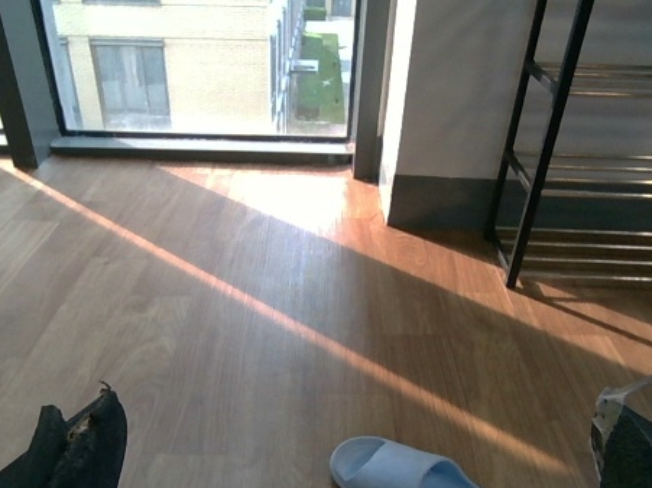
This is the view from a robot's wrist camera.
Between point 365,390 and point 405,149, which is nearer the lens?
point 365,390
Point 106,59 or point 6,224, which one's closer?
point 6,224
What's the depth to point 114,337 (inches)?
34.5 in
